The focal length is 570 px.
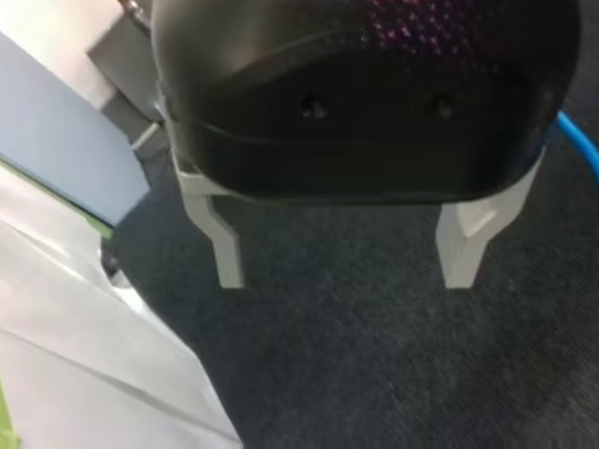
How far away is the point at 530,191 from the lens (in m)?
0.582

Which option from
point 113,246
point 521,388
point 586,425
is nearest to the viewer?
point 586,425

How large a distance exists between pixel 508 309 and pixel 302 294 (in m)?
0.283

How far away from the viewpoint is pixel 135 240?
88.9cm

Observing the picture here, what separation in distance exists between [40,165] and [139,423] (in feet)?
1.787

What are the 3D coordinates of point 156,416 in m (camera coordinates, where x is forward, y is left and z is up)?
(0.545, 0.138, -0.185)

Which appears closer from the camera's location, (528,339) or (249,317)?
(528,339)

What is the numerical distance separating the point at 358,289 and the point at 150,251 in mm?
342

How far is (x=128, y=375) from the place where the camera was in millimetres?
566

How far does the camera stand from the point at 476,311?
559 millimetres

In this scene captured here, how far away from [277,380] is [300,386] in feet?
0.127

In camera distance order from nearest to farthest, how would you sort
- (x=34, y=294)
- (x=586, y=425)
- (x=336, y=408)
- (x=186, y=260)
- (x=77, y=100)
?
(x=586, y=425), (x=34, y=294), (x=336, y=408), (x=186, y=260), (x=77, y=100)

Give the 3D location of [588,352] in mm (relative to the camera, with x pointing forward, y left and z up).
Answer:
(491, -251, -112)

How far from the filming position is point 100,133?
4.166ft

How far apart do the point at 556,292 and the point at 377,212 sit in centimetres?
26.9

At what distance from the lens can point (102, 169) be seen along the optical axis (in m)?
1.113

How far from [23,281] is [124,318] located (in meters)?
0.169

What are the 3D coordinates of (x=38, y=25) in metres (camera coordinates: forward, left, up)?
(1.364, 0.614, 0.469)

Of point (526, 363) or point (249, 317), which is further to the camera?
point (249, 317)

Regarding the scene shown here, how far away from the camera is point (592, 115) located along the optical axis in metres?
0.584

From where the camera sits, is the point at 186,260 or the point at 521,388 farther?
the point at 186,260

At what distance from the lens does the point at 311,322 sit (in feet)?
2.336

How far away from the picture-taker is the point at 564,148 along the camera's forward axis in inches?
22.93
